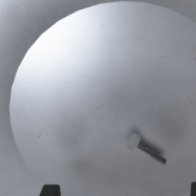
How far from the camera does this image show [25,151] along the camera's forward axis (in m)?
0.17

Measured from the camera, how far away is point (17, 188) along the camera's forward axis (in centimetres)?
17.5

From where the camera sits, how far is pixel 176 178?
173 mm

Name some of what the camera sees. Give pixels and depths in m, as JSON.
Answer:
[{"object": "plate", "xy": [113, 62], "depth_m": 0.148}, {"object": "bolt", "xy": [136, 143], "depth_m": 0.155}]

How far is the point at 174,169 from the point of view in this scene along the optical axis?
0.560ft
